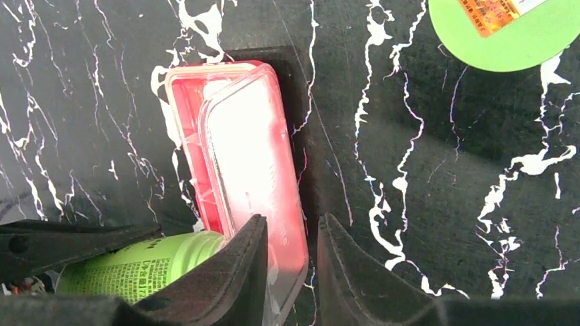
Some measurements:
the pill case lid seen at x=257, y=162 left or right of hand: left
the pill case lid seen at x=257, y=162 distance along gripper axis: 5 cm
